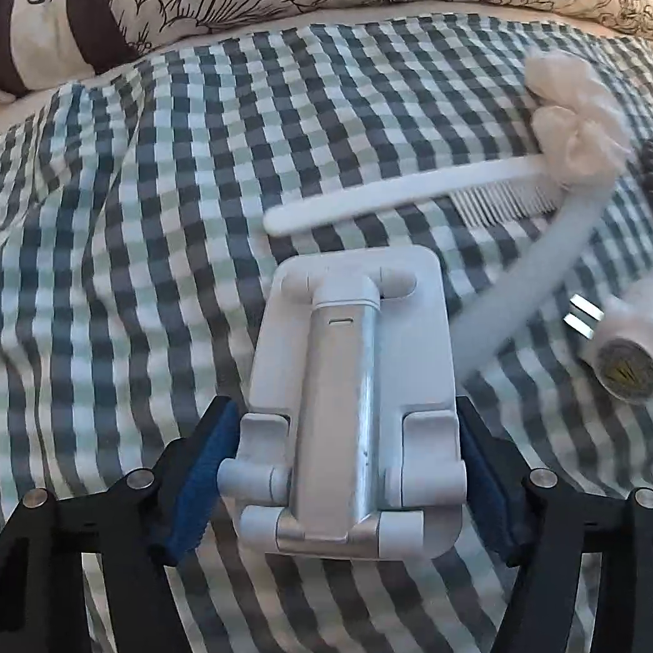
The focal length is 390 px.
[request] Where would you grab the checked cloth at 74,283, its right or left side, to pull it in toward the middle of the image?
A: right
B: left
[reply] A
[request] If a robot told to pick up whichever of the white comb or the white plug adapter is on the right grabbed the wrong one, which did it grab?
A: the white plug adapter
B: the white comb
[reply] B
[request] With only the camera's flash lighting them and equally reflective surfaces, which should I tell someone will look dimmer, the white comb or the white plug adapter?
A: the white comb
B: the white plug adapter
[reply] A
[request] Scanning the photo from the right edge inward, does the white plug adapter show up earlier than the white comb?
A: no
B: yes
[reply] B
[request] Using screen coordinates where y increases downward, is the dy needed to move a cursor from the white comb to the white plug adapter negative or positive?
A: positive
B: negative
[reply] A
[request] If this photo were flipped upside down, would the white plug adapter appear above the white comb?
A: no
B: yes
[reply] B
